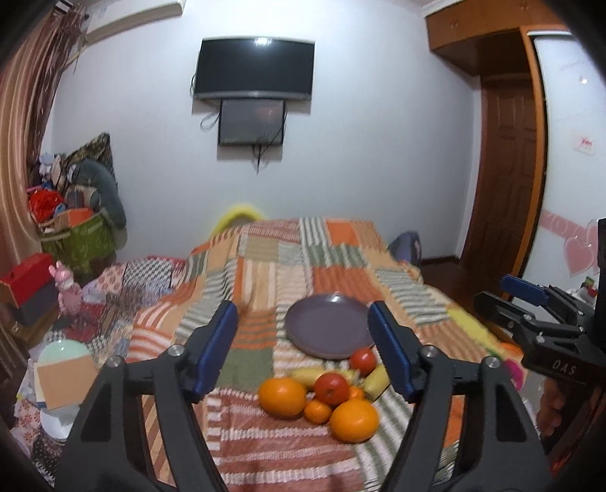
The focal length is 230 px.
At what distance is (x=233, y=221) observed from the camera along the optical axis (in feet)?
4.836

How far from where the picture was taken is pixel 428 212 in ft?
6.086

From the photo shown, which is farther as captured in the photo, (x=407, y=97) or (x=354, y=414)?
(x=407, y=97)

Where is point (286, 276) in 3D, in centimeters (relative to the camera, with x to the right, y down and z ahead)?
(-4.7, 8.8, 62.4)

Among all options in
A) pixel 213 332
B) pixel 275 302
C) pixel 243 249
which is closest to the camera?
pixel 213 332

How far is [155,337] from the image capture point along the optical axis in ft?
1.134

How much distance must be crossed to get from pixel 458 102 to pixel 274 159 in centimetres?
181.6

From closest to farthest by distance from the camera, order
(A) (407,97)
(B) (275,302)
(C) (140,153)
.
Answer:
(B) (275,302)
(C) (140,153)
(A) (407,97)

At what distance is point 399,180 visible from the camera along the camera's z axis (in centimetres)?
167.2

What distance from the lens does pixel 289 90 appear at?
3.937 ft

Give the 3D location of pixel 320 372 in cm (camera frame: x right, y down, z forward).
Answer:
(2.5, 19.5, 31.5)

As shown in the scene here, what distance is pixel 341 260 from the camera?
719 millimetres

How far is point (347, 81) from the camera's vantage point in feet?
4.277

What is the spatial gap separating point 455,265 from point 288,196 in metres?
1.901

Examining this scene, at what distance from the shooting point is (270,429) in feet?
0.763

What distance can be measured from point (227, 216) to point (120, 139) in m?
0.971

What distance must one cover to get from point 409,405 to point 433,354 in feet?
0.940

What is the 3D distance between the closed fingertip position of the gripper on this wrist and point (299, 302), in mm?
389

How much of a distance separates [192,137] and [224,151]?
0.787ft

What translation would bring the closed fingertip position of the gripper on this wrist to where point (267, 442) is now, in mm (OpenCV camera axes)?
(-46, 213, 79)

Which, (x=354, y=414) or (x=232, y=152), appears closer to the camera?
(x=354, y=414)

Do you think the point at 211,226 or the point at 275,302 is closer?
the point at 275,302

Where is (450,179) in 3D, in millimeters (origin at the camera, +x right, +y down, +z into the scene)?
(1365, -597, 1794)

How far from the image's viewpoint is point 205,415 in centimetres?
24.5

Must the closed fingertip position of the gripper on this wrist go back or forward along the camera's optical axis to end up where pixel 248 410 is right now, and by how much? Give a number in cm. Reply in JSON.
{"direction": "forward", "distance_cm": 12.8}

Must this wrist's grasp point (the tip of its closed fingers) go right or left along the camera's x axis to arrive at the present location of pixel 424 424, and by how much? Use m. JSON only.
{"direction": "right", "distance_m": 0.033}

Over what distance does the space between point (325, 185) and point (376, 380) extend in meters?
1.401
